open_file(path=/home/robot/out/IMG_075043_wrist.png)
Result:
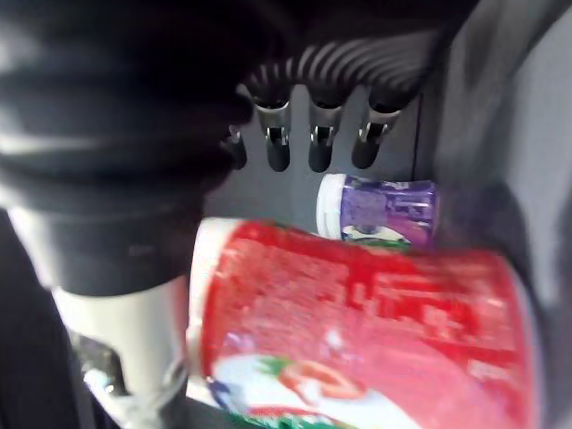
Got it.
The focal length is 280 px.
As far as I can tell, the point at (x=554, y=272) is 7.1 cm from the camera.
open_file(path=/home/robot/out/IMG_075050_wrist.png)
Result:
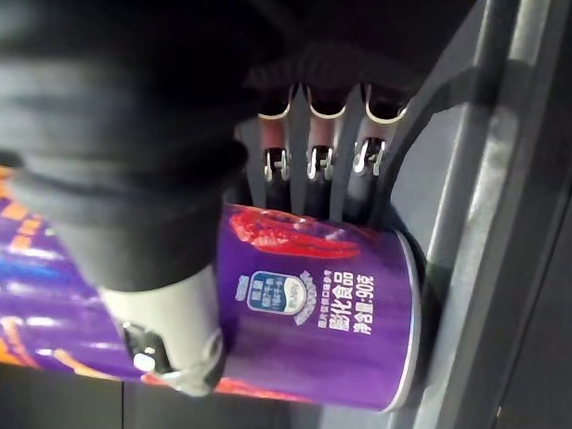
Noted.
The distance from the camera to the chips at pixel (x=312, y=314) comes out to 11.3 cm.
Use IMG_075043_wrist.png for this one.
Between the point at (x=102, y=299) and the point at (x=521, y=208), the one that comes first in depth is the point at (x=102, y=299).
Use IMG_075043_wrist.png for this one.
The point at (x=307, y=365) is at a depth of 7.3 cm.
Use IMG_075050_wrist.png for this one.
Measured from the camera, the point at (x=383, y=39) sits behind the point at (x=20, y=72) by 2.9 cm.
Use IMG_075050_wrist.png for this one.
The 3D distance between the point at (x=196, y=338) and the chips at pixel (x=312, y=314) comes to 5.0 cm.
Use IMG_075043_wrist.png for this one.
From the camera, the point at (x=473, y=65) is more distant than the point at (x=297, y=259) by 4.3 cm.
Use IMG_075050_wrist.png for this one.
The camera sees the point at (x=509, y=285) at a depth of 11.5 cm.
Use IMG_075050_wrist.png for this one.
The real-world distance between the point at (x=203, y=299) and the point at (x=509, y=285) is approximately 12.1 cm.
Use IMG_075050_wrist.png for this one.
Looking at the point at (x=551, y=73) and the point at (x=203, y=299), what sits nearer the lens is the point at (x=203, y=299).
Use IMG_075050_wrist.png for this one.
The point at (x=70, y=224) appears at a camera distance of 5.0 cm.
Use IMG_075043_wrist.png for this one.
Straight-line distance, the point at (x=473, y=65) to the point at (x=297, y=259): 12.0 cm.
